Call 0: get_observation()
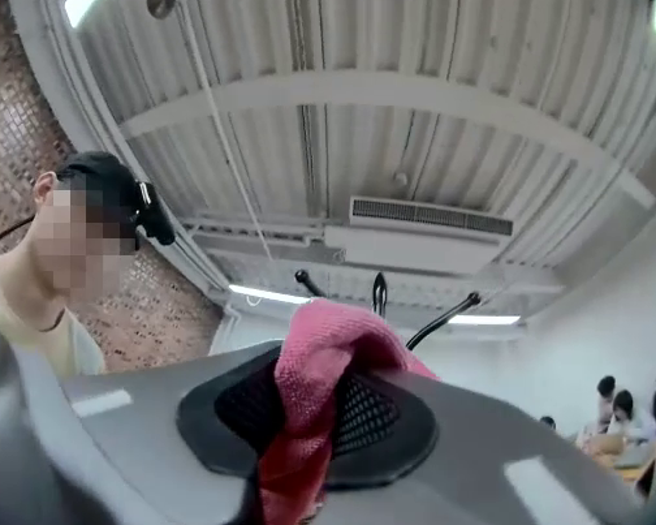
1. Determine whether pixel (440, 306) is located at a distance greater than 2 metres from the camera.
Yes
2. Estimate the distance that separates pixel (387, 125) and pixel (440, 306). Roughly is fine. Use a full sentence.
The actual distance between pixel (387, 125) and pixel (440, 306) is close to 3.2 metres.
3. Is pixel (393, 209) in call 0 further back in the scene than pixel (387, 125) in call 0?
Yes
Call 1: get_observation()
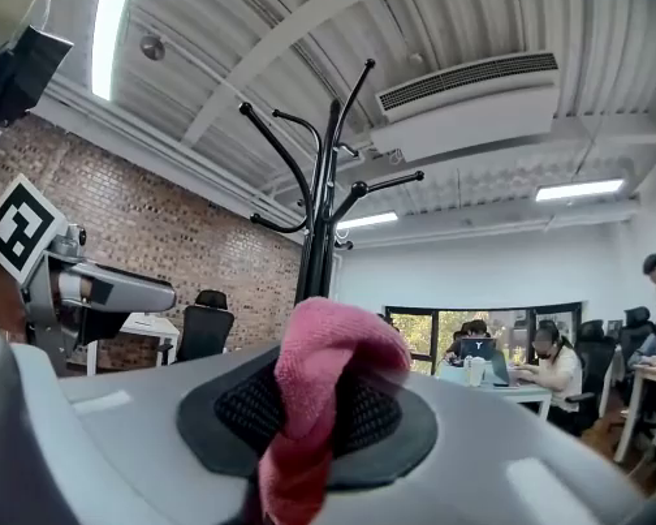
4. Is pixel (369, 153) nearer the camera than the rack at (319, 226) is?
No
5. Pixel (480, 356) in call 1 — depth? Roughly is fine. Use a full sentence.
In camera coordinates, pixel (480, 356) in call 1 has a depth of 1.6 metres.
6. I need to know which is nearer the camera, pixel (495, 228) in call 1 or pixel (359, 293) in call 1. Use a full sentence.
For pixel (495, 228) in call 1 versus pixel (359, 293) in call 1, closer to the camera is pixel (495, 228) in call 1.
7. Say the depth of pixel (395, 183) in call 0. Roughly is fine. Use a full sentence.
From the lens, pixel (395, 183) in call 0 is about 1.5 metres away.
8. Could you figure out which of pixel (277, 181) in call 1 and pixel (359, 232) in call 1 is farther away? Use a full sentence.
Of pixel (277, 181) in call 1 and pixel (359, 232) in call 1, the camera is farther from pixel (359, 232) in call 1.
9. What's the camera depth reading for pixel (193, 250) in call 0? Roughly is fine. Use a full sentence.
The image puts pixel (193, 250) in call 0 at a depth of 2.2 metres.
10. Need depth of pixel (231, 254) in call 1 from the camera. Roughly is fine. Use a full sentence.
Along the camera's viewing axis, pixel (231, 254) in call 1 is 2.6 metres out.
